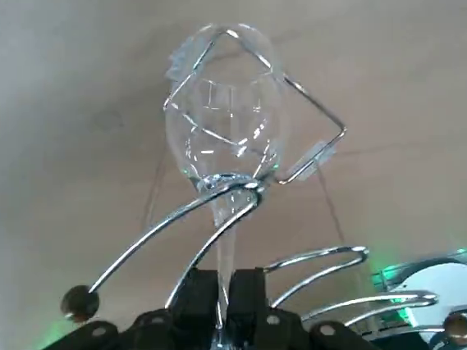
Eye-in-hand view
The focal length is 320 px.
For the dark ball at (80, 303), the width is 0.019 metres.
